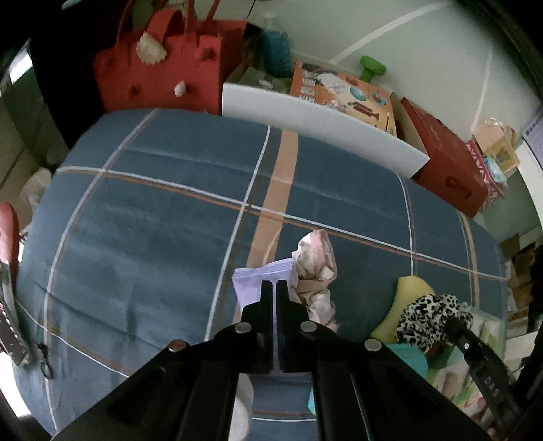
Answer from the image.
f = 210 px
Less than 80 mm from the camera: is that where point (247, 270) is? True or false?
False
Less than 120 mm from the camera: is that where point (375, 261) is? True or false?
False
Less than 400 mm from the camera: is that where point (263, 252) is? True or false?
True
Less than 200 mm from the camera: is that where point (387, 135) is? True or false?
False
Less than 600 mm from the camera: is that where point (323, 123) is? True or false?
True
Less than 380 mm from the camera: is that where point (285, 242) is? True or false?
True
